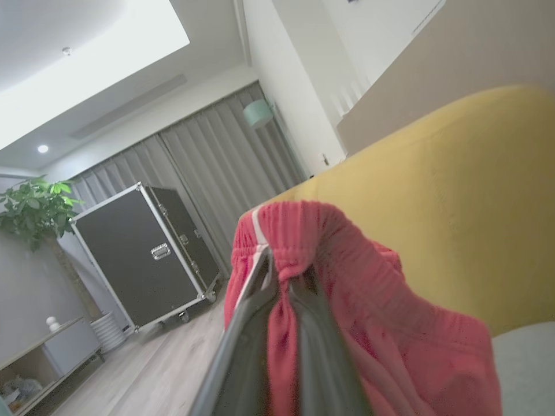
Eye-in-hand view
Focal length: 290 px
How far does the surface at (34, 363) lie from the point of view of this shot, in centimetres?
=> 205.4 centimetres
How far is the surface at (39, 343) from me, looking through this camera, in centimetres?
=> 204.1 centimetres
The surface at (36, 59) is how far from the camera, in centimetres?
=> 220.2 centimetres
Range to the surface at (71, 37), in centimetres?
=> 218.9 centimetres
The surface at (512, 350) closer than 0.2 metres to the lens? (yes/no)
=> no
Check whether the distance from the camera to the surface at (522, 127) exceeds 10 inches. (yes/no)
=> yes
